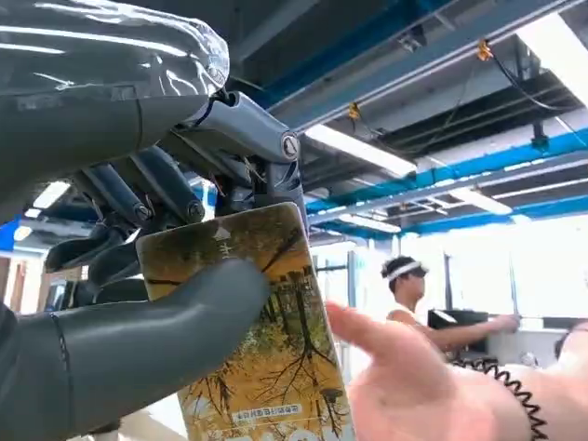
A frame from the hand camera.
the spot at (x=175, y=424) vs the spot at (x=528, y=22) closest	The spot at (x=175, y=424).
camera-to-spot at (x=560, y=35) distance	1.96 m.
measured depth of the spot at (x=533, y=26)	1.93 m.
